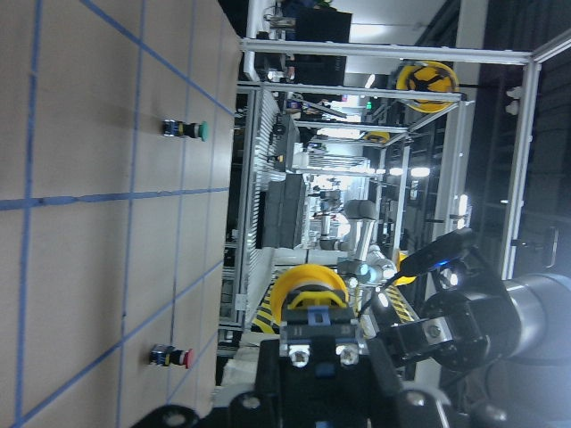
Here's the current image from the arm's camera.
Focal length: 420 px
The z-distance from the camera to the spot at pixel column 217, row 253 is 125.3 centimetres.
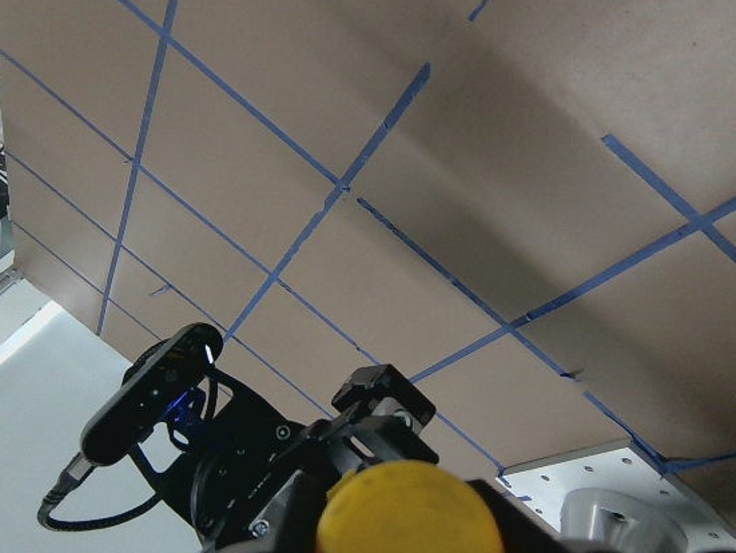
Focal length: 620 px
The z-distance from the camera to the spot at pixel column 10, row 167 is 100.6 centimetres.
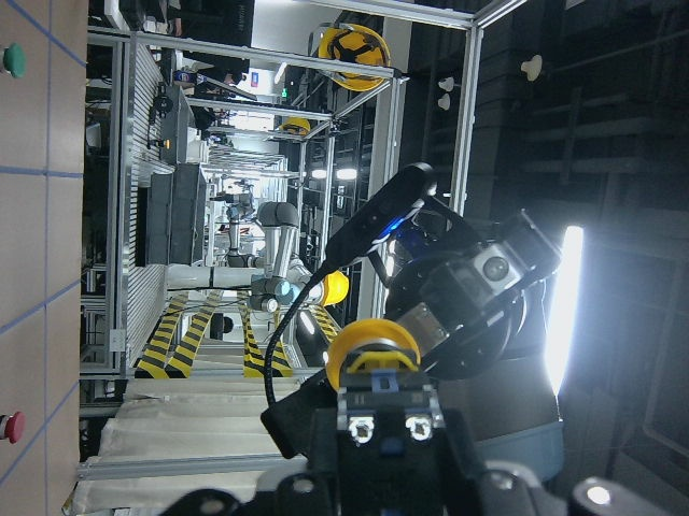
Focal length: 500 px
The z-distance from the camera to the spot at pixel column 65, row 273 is 100.3 centimetres.
